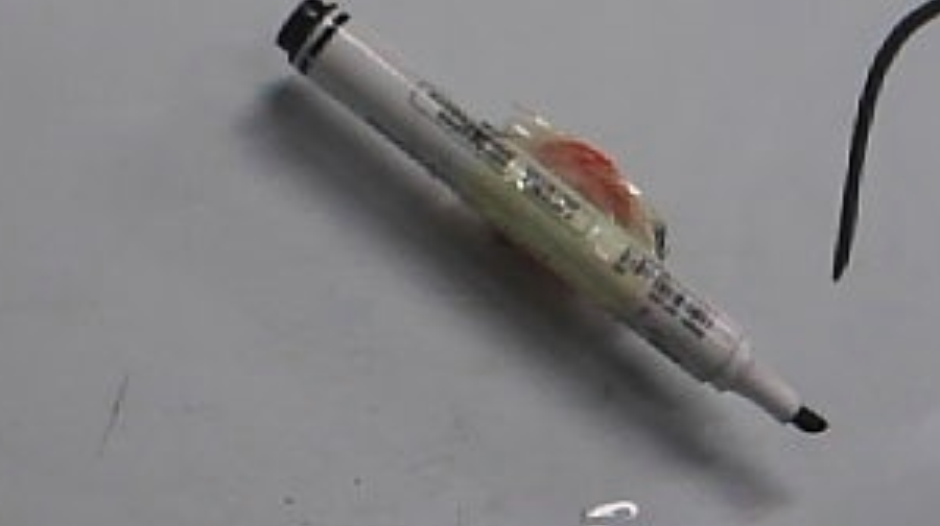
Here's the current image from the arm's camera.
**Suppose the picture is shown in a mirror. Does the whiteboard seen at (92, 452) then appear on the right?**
yes

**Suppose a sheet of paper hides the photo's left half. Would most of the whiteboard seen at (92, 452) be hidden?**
yes

